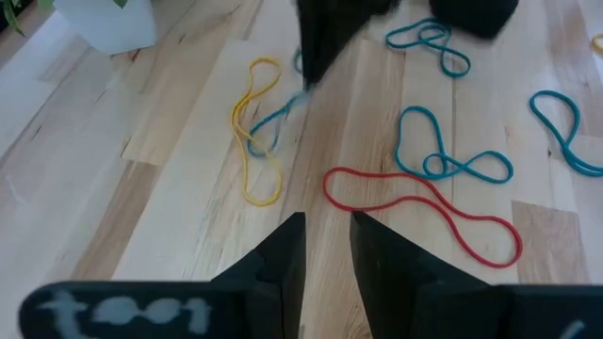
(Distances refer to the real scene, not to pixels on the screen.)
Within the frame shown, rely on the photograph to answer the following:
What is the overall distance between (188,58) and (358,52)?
0.538ft

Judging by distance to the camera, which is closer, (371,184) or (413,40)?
(371,184)

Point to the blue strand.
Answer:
(270, 118)

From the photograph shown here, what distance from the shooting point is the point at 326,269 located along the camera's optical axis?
204 millimetres

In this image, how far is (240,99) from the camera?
0.269m

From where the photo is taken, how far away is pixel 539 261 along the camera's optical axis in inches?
8.10

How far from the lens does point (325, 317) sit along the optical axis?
0.625 ft

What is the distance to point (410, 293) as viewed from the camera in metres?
0.061

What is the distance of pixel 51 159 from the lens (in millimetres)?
242

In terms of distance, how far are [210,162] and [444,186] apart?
0.181 metres

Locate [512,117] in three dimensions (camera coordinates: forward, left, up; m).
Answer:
(0.260, -0.179, 0.048)

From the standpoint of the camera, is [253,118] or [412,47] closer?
[253,118]

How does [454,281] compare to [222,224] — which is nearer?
[454,281]

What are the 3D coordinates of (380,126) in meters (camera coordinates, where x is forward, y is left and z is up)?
(0.256, -0.064, 0.039)

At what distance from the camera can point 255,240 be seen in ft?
0.698

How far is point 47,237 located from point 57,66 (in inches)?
6.84

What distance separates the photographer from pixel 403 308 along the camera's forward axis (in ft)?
0.211

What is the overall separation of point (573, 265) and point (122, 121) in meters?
0.358
